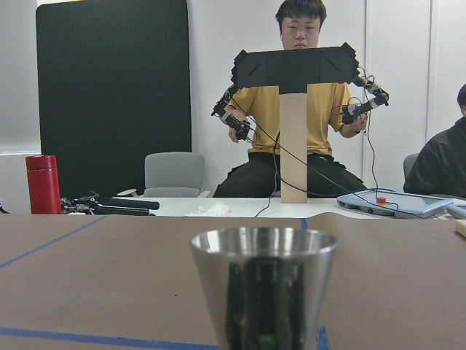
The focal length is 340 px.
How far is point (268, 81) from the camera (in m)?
1.21
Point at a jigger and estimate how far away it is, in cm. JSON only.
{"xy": [269, 293], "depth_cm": 19.9}
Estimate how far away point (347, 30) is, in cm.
234.2
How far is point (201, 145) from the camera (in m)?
2.56
